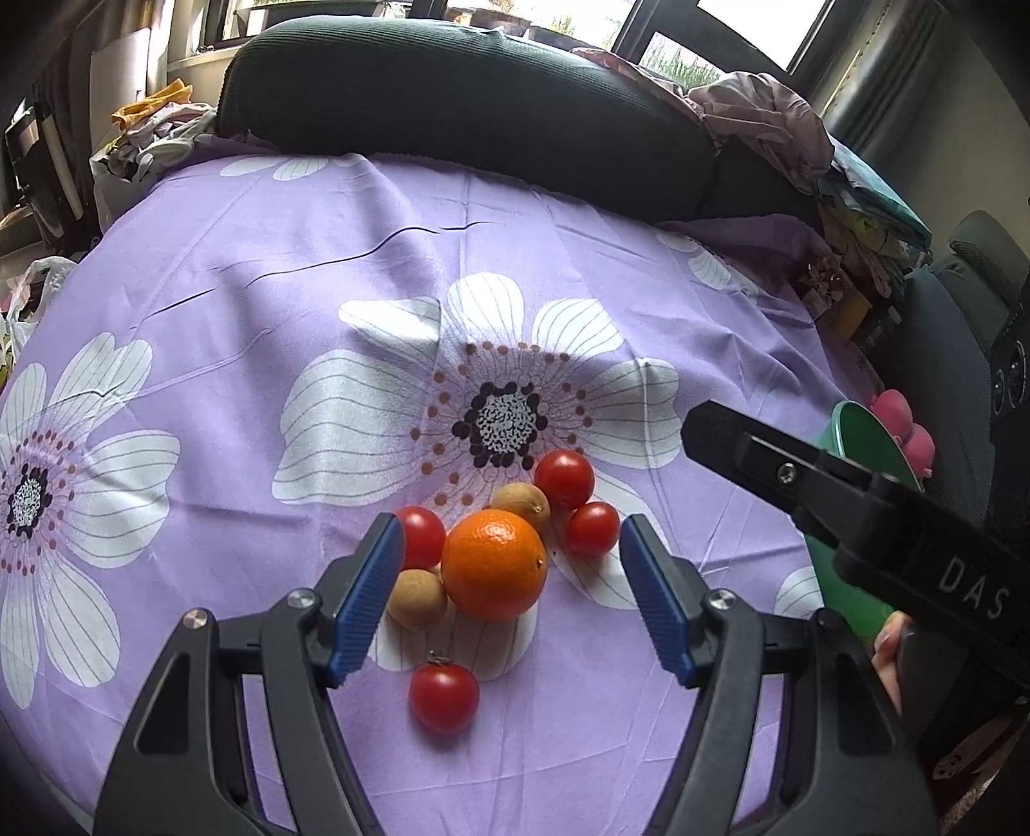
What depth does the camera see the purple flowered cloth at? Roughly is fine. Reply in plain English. 18 cm, roughly.
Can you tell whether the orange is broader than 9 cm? no
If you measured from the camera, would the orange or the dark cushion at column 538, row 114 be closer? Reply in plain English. The orange sits closer.
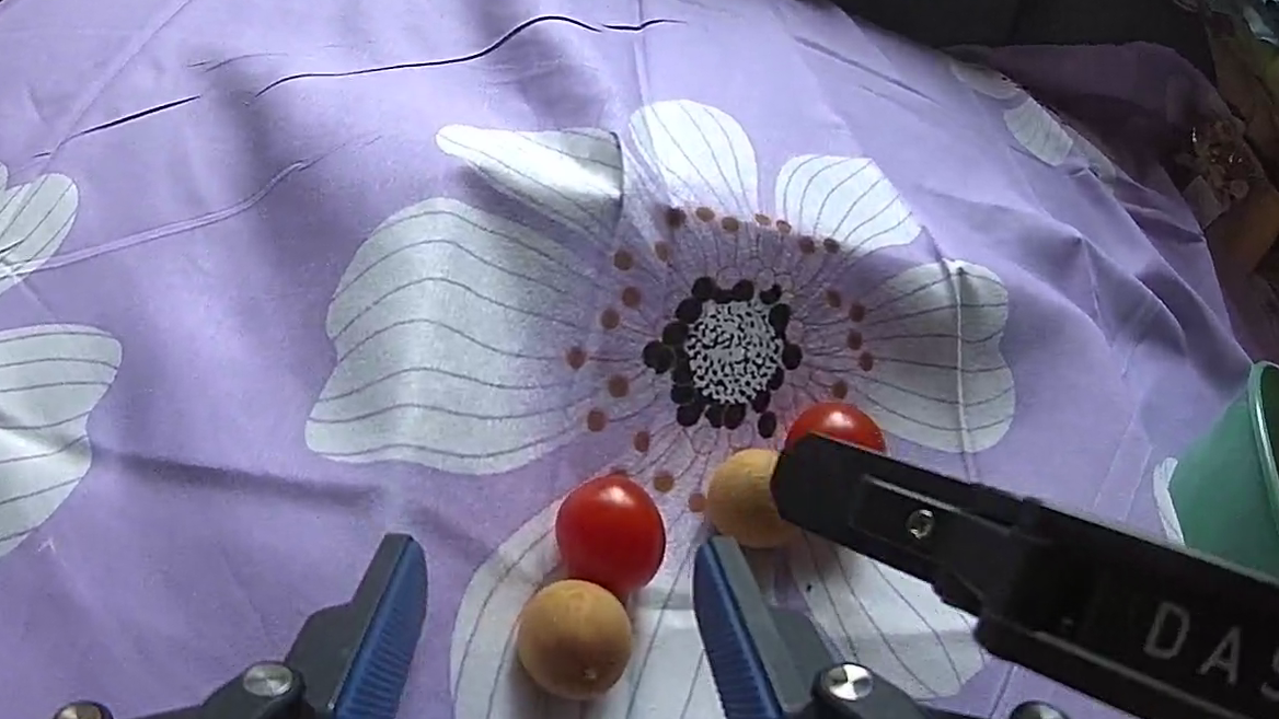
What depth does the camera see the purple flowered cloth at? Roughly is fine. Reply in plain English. 19 cm, roughly.
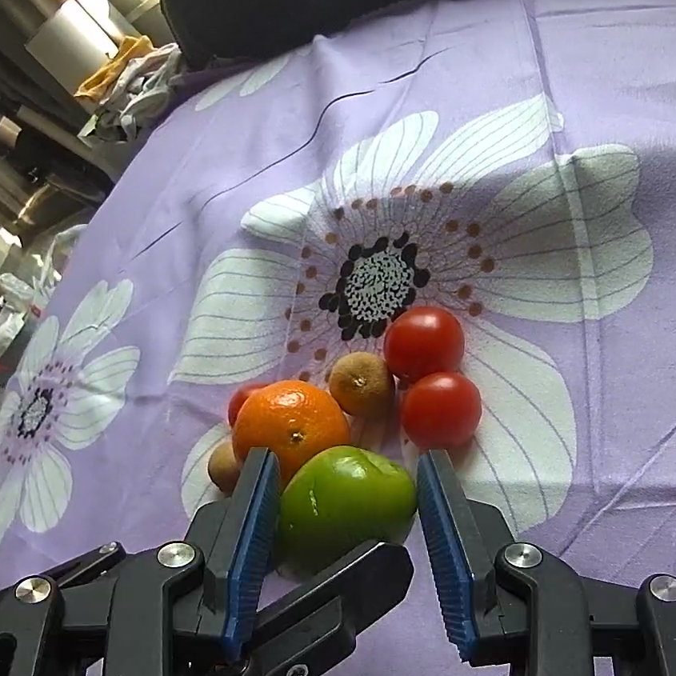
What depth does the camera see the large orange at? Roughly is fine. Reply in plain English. 17 cm, roughly.
